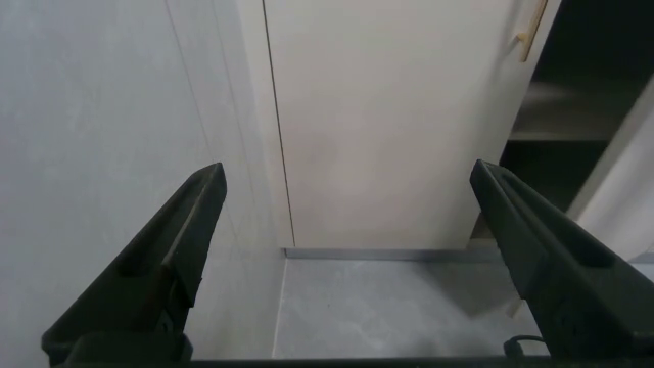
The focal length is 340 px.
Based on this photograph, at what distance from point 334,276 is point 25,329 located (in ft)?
2.375

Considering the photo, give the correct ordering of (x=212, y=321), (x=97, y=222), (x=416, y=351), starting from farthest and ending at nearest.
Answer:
(x=416, y=351)
(x=212, y=321)
(x=97, y=222)

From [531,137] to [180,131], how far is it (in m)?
0.577

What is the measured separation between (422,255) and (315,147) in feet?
1.519

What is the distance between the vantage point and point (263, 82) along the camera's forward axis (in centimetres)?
49.3

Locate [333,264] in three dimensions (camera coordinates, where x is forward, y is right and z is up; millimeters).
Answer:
(846, 20, -194)

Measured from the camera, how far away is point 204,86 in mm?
298

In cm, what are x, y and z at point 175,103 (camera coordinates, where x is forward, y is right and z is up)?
(24.3, -11.1, 6.2)

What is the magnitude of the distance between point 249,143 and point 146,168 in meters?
0.264

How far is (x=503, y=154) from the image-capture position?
1.958 feet

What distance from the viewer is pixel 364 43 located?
0.451 m

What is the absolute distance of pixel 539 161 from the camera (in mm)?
620

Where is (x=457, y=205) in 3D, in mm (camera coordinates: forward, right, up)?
(669, 266, -36)

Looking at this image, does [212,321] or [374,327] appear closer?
[212,321]

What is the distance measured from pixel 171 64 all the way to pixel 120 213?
112 mm

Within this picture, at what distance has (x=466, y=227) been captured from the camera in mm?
710

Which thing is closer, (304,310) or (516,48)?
(516,48)

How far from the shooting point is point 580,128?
1.888ft

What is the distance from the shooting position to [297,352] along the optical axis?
27.93 inches

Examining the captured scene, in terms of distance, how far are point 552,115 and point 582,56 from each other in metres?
0.095

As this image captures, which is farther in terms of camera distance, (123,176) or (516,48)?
(516,48)

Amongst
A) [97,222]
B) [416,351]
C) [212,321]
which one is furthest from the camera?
[416,351]

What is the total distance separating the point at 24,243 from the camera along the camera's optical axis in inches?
5.24
